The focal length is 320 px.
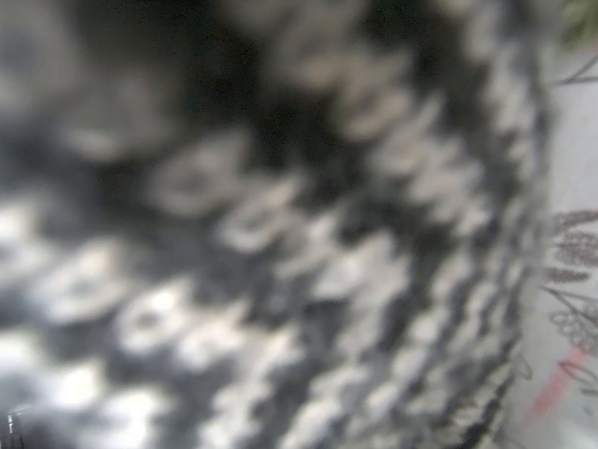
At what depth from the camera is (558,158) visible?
6.0 centimetres

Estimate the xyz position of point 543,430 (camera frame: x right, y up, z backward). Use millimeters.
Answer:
(52, -41, -65)

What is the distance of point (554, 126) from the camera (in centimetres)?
6.0

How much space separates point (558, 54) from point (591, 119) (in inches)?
0.52

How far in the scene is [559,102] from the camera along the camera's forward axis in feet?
0.20

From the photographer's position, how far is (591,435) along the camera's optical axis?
5.9cm

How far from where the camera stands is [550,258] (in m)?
0.06

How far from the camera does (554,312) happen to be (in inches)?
2.44

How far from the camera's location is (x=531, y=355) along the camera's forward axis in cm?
6.6

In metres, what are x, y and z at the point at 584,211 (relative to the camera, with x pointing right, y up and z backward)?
(0.054, 0.002, -0.058)

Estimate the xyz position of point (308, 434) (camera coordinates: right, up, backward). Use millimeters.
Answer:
(2, -33, -54)

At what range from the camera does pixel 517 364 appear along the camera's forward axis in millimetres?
67

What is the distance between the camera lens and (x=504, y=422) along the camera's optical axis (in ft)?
0.23
